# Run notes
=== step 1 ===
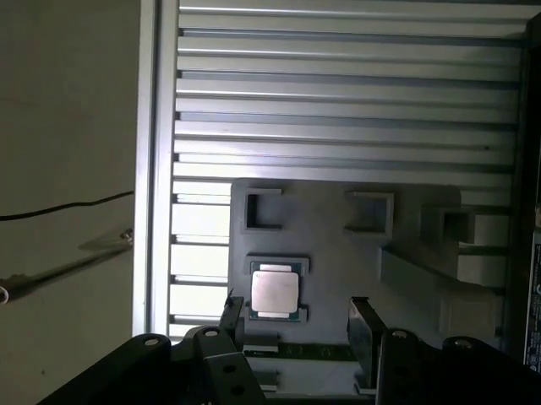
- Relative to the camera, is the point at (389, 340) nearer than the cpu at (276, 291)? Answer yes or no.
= Yes
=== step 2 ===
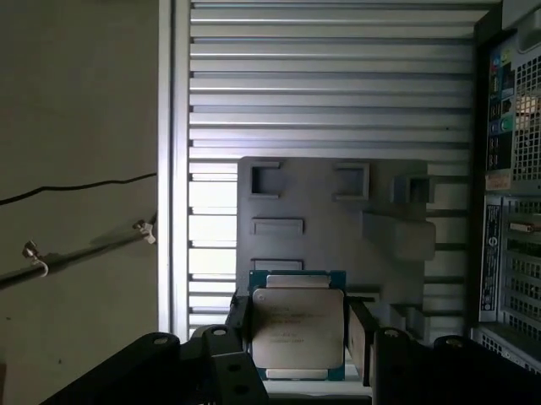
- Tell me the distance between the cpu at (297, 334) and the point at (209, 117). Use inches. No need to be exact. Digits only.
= 12
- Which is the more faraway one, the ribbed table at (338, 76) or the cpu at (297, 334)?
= ribbed table
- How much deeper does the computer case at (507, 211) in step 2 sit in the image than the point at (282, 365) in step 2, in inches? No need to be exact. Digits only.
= 8
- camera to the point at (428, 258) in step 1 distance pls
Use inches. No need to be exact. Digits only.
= 12
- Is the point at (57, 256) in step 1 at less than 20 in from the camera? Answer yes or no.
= No
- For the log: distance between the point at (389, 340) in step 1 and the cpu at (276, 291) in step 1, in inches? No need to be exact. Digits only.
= 8
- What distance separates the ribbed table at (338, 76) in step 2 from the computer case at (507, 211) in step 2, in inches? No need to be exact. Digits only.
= 9
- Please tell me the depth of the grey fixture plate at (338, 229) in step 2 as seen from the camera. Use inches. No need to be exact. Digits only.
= 15
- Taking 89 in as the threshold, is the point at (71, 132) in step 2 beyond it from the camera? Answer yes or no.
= No
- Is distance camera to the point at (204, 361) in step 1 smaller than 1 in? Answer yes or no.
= No
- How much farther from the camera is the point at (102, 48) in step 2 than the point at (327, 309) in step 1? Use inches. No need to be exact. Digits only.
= 35
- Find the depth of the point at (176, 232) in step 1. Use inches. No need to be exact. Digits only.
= 13
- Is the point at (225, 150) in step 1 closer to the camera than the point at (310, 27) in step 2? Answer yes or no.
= Yes
